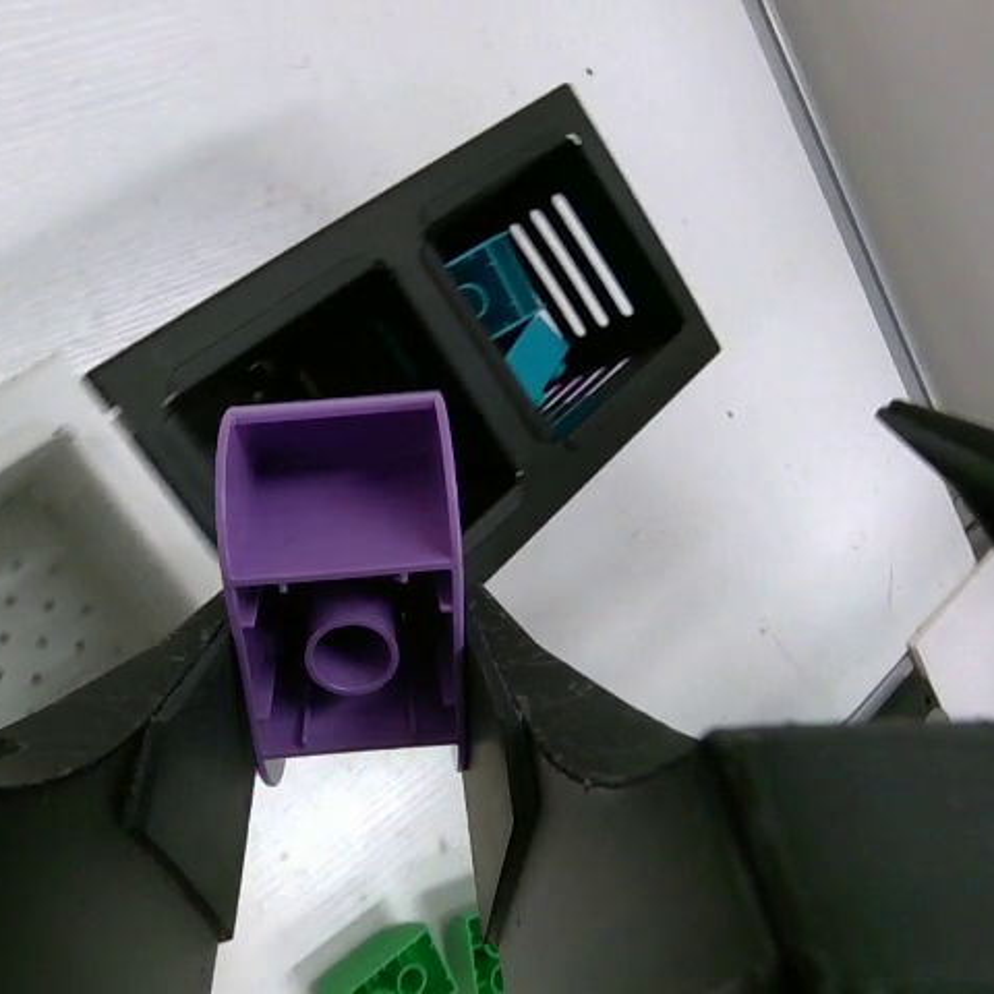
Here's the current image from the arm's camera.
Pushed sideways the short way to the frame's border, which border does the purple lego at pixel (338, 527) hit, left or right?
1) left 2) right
1

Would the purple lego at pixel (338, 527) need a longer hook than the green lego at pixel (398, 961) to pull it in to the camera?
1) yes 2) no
2

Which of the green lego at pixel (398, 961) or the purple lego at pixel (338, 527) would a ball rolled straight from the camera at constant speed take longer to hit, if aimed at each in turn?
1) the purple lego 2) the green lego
2

